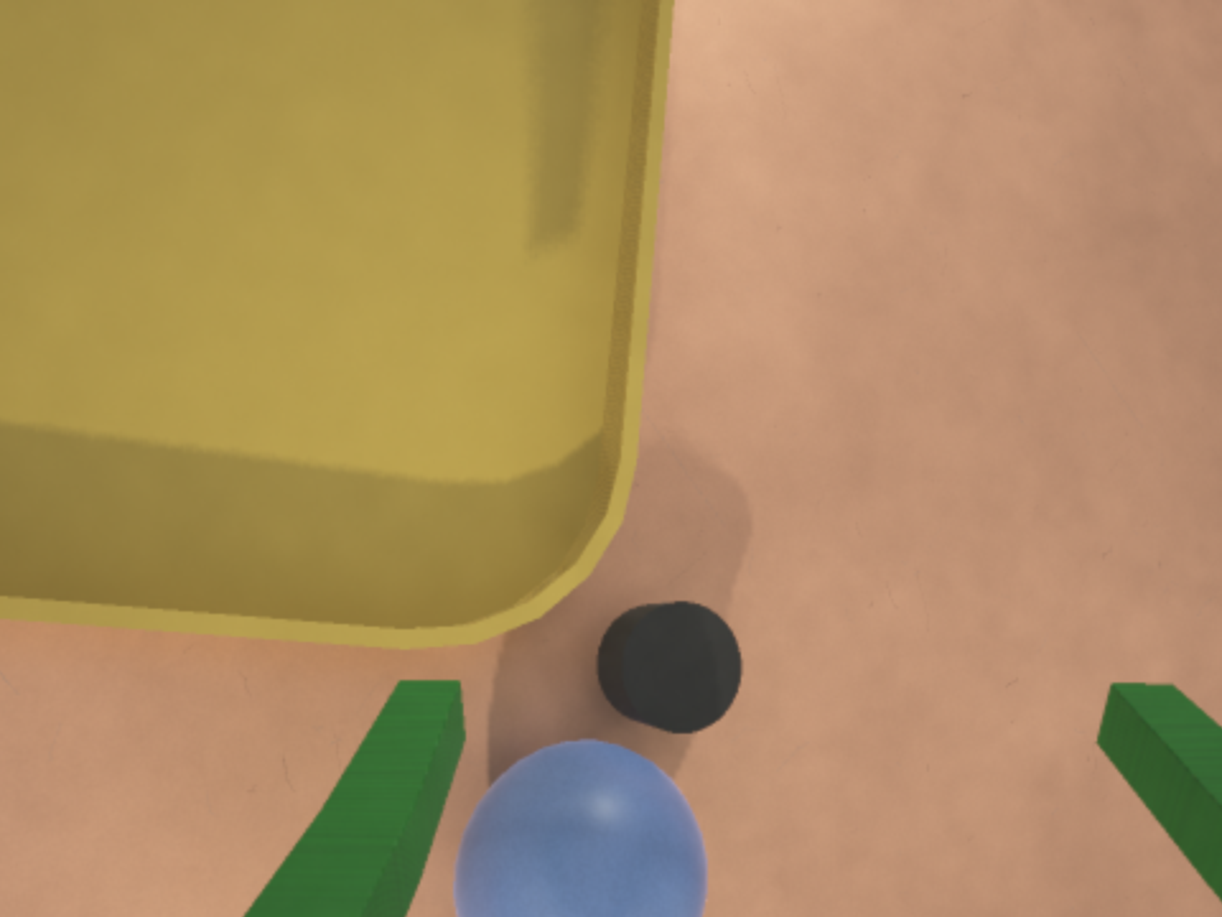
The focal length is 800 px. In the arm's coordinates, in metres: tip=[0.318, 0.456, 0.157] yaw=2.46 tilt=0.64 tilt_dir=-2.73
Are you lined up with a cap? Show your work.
Cap: at (670, 666)
Where the gripper would land if it went straight down: (651, 686)
Gap right in the image ≈ 0.004 m
Gap up in the image ≈ 0.005 m
Image right, in the arm's axes = (cos(yaw), sin(yaw)) = (cos(2.46), sin(2.46)) = (-0.777, 0.630)
Image up, in the arm's axes = (-sin(yaw), cos(yaw)) = (-0.630, -0.777)
Move = gap right * image right + gap up * image up = 0.004 * (-0.777, 0.630) + 0.005 * (-0.630, -0.777) = (-0.006, -0.001) m
Goal = tip + move = (0.318, 0.456) + (-0.006, -0.001) = (0.312, 0.455) m
Distance to move = sqrt((-0.006)^2 + (-0.001)^2) = 0.006 m
Lined up (within 0.02 m)? 0.006 < 0.02, so yes
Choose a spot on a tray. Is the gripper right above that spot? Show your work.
Tray: at (238, 238)
Where the gripper would land if it went straight down: (651, 686)
Gap right in the image ≈ -0.099 m
Gap up in the image ≈ 0.105 m
Image right, in the arm's axes = (cos(yaw), sin(yaw)) = (cos(2.46), sin(2.46)) = (-0.777, 0.630)
Image up, in the arm's axes = (-sin(yaw), cos(yaw)) = (-0.630, -0.777)
Move = gap right * image right + gap up * image up = -0.099 * (-0.777, 0.630) + 0.105 * (-0.630, -0.777) = (0.011, -0.144) m
Goal = tip + move = (0.318, 0.456) + (0.011, -0.144) = (0.329, 0.312) m
Distance to move = sqrt(0.011^2 + (-0.144)^2) = 0.144 m
Lined up (within 0.02 m)? 0.144 >= 0.02, so no
